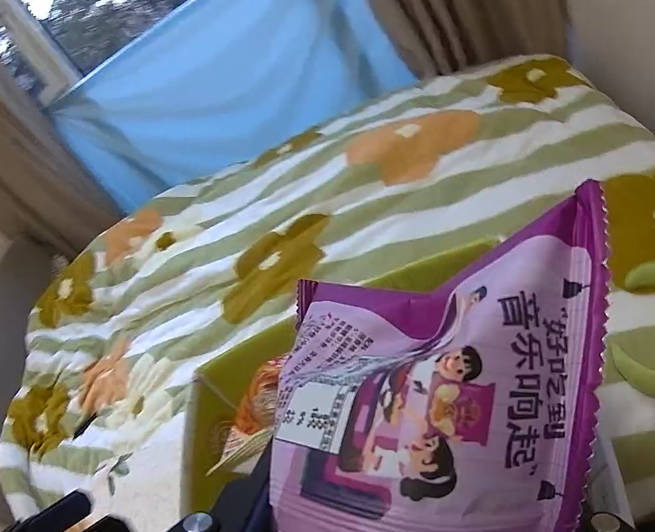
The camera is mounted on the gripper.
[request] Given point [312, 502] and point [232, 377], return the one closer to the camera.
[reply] point [312, 502]
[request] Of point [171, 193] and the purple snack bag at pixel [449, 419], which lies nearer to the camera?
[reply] purple snack bag at pixel [449, 419]
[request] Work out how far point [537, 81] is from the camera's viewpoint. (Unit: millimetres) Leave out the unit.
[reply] 845
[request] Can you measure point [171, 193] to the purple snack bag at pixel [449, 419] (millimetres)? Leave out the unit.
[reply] 1471
